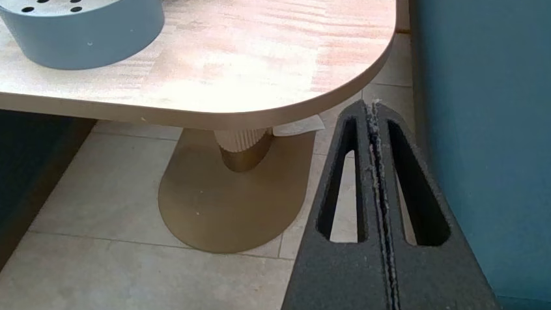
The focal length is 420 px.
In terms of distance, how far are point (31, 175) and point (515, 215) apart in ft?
3.43

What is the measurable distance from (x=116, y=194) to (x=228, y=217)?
30.9 cm

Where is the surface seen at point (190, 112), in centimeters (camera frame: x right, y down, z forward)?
(-6.2, -3.2, 31.7)

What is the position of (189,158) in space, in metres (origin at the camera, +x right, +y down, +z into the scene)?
(-0.235, 0.007, 1.197)

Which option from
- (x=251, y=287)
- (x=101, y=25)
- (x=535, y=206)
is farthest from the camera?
(x=251, y=287)

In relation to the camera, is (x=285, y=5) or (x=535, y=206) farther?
(x=535, y=206)

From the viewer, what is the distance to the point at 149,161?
1.21m

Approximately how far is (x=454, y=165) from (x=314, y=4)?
1.185ft

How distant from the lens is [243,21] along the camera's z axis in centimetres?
38.6

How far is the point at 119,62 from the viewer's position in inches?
14.09

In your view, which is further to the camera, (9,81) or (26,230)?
(26,230)

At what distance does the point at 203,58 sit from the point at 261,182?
31.08 inches

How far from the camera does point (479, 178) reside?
59.5 centimetres

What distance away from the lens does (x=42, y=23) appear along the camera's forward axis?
31.1 centimetres

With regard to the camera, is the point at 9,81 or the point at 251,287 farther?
the point at 251,287

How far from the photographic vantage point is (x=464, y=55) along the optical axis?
0.77 m

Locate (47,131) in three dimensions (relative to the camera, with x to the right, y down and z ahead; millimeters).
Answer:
(-556, -59, 1092)

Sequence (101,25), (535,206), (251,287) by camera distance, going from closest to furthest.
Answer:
1. (101,25)
2. (535,206)
3. (251,287)

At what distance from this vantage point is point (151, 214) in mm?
1108

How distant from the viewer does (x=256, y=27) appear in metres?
0.38

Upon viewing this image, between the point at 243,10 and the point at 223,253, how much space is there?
73.0 cm

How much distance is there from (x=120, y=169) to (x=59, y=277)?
0.31 meters

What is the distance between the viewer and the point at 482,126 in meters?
0.66
